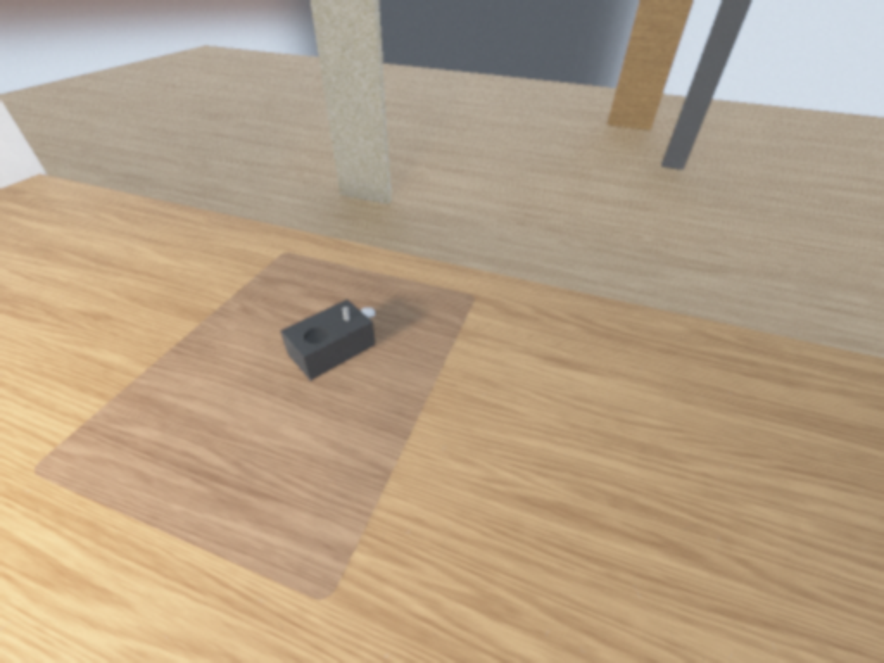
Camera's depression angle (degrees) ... 43
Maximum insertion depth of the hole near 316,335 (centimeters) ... 0.8
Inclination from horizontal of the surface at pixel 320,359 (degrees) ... 89
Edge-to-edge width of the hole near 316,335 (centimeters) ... 2.8
